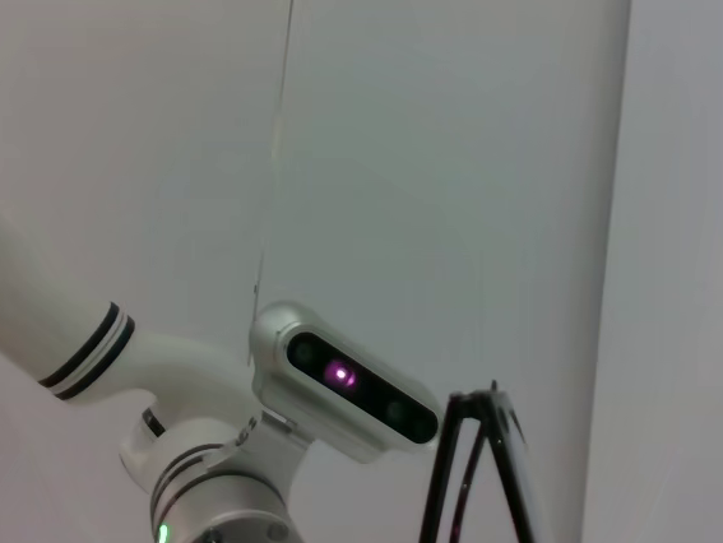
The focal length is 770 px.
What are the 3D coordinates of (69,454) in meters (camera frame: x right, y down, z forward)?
(-0.276, 0.173, 0.739)

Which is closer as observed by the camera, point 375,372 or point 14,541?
point 375,372

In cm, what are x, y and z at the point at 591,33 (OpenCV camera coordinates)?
(24.8, -25.8, 83.9)

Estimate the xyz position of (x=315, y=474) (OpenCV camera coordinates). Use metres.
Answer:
(-0.048, 0.211, 0.805)

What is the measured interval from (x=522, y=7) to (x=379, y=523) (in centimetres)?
56.8

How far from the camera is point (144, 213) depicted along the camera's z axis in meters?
0.745

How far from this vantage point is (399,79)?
796 mm

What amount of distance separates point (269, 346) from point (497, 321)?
0.562 m

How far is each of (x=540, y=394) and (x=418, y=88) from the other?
363mm

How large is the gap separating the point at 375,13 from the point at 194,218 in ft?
0.909

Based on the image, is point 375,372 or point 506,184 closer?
point 375,372

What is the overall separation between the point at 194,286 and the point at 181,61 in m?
0.217

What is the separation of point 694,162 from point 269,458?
22.24 inches

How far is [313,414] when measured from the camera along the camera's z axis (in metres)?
0.335

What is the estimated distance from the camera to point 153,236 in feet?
2.456

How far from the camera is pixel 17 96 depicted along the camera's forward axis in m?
0.715

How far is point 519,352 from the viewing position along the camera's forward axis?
85.8 cm

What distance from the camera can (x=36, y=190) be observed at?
722 millimetres

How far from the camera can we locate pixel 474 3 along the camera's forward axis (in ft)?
2.646

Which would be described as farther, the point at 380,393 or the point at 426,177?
the point at 426,177

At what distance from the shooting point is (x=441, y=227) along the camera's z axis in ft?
2.704
